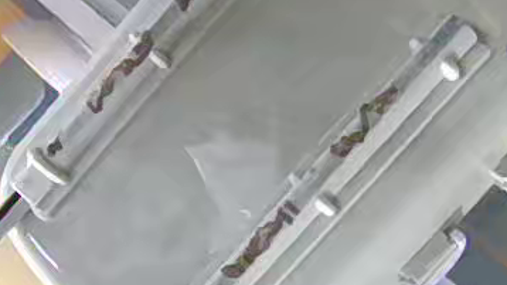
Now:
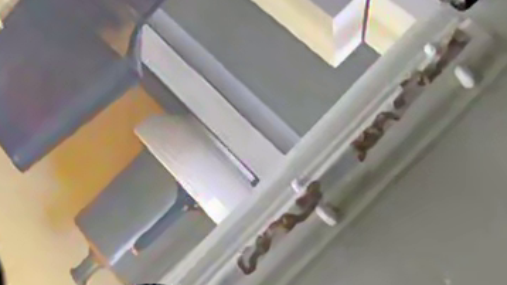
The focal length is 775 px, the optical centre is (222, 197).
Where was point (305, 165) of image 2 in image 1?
[140, 22]
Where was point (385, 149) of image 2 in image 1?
[203, 1]
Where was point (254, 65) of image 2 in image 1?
out of view
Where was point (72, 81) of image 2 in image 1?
out of view
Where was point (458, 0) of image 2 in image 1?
out of view
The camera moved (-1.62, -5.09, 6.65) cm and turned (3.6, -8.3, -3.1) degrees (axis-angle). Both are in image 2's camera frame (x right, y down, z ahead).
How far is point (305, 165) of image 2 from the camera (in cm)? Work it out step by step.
Match in image 1: (140, 22)
Lens distortion: small
Corrected for the turn = (140, 22) rotated by (-3.6, 8.3, 3.1) degrees = (261, 72)
Disparity in y = 72 - 165 = -93 px
Pixels from centre = 72 - 197 = -125 px
Depth = (focal length · move down - pixels from centre · move ahead) / disparity = (775 · (-5.09) - (-125) · 6.65) / (-93) = (-3944.75 - (-831.25)) / (-93) = -3113.5 / (-93) = 33.5 cm
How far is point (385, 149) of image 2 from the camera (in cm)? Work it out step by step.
Match in image 1: (203, 1)
Lens distortion: small
Corrected for the turn = (203, 1) rotated by (-3.6, 8.3, 3.1) degrees = (324, 53)
Disparity in y = 53 - 149 = -96 px
Pixels from centre = 53 - 197 = -144 px
Depth = (focal length · move down - pixels from centre · move ahead) / disparity = (775 · (-5.09) - (-144) · 6.65) / (-96) = (-3944.75 - (-957.6)) / (-96) = -2987.15 / (-96) = 31.1 cm
